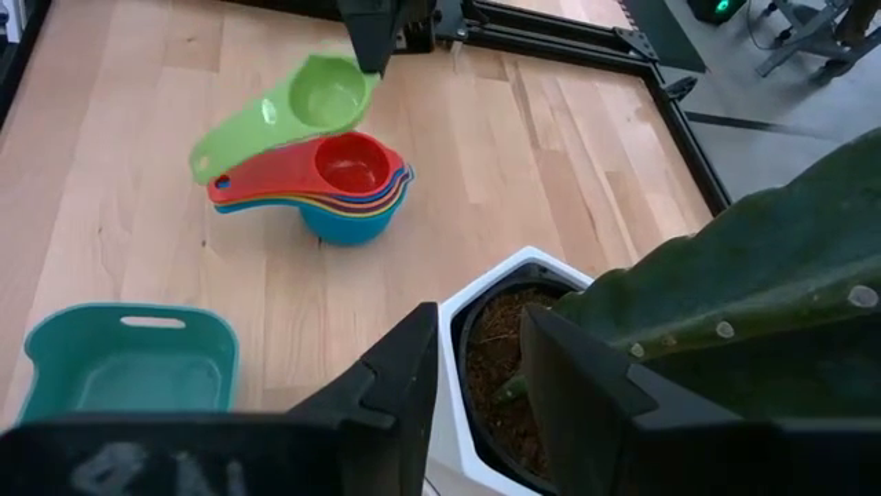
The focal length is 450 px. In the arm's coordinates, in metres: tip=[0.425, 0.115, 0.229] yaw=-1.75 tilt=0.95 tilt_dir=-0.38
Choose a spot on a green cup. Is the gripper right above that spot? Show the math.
Green cup: pixel (292, 102)
Where the gripper would land: (359, 451)
Error right in the image ≈ -0.077 m
Error up in the image ≈ 0.182 m
Image right, in the arm's axes = (cos(yaw), sin(yaw)) = (cos(-1.75), sin(-1.75)) = (-0.178, -0.984)
Image up, in the arm's axes = (-sin(yaw), cos(yaw)) = (0.984, -0.178)
Move = error right × image right + error up × image up = -0.077 × (-0.178, -0.984) + 0.182 × (0.984, -0.178) = (0.193, 0.043) m
New position = tip + move = (0.425, 0.115) + (0.193, 0.043) = (0.618, 0.158) m
Length of the move = √(0.193² + 0.043²) = 0.198 m
Lined up (within 0.02 m)? 0.198 ≥ 0.02, so no
